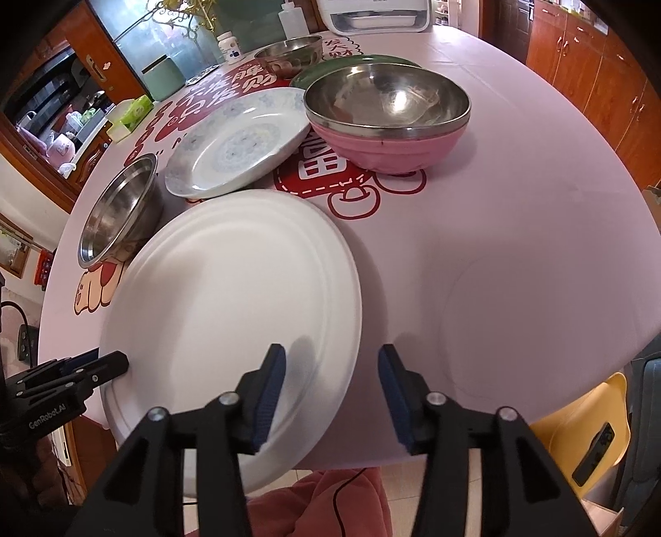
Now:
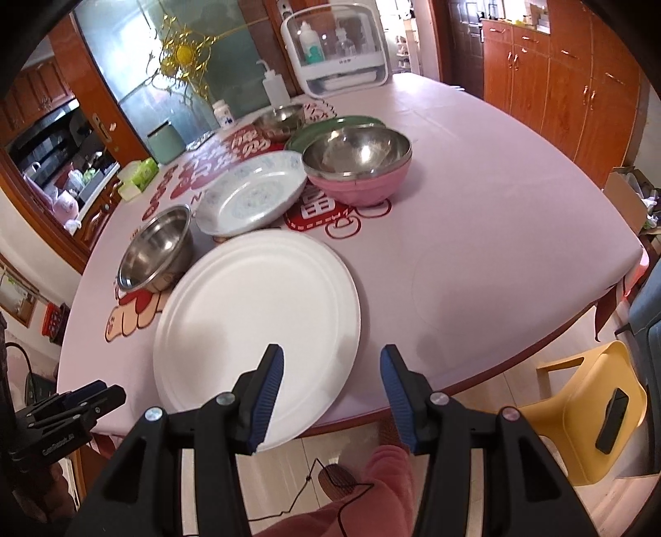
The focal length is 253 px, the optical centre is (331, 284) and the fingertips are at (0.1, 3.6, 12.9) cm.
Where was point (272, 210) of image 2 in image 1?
[260, 163]
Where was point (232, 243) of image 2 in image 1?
[201, 208]
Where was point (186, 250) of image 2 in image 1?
[150, 213]
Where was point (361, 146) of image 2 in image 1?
[394, 90]
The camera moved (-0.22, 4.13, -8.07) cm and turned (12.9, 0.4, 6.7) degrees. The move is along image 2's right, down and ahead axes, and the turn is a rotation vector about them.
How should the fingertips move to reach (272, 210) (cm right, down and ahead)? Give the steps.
Same point in image 1: (260, 163)
Lens distortion: too large to triangulate
Depth by eye ≈ 27.9 cm
Right of the camera ≈ -6.8 cm
Down from the camera ≈ -8.6 cm
From the fingertips = (right, down, depth) - fingertips = (-6.8, -8.6, 27.9) - (0.1, 3.6, 12.9) = (-6.9, -12.2, 15.0) cm
Between the fingers? no
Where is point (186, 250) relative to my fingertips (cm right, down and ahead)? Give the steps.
Same point in image 1: (150, 213)
Lens distortion: too large to triangulate
Depth by eye ≈ 28.8 cm
Right of the camera ≈ -18.8 cm
Down from the camera ≈ -4.4 cm
From the fingertips = (right, down, depth) - fingertips = (-18.8, -4.4, 28.8) - (0.1, 3.6, 12.9) = (-18.9, -8.0, 15.9) cm
Between the fingers? no
